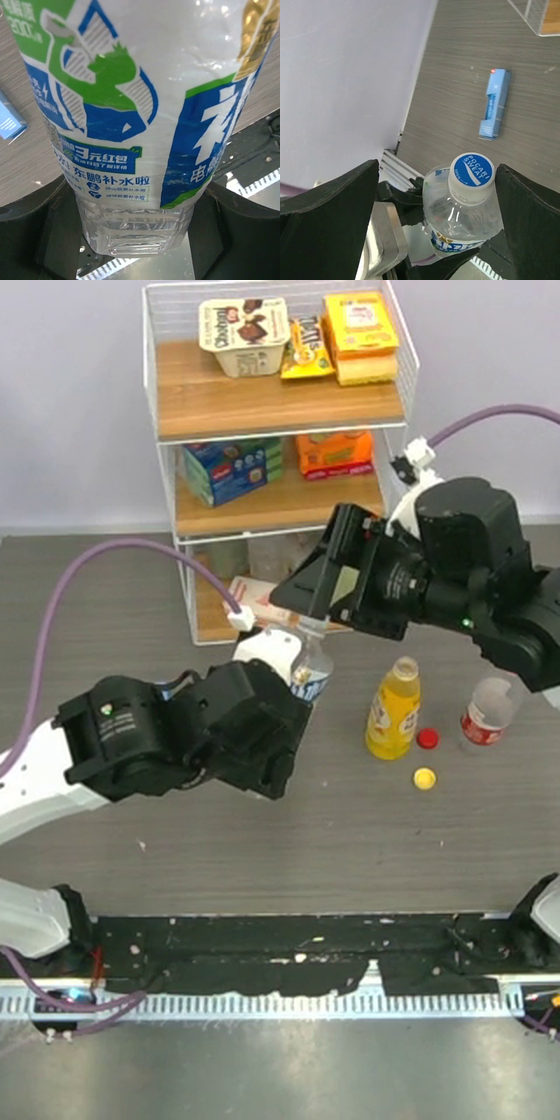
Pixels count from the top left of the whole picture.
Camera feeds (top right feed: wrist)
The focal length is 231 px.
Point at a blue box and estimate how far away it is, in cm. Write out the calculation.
Position in the image: (494, 105)
Endpoints: (488, 139), (502, 68)
Size in the image = √((502 - 488)² + (139 - 68)²) = 72 px
Physical size ≈ 16.6 cm
Depth = focal length × physical size / size in the image = 231 × 16.6 / 72 = 53.3 cm
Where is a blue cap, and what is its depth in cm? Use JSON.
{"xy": [471, 170], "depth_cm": 14.6}
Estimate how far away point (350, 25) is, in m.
0.648
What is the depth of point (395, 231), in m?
0.155
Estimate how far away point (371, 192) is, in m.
0.137
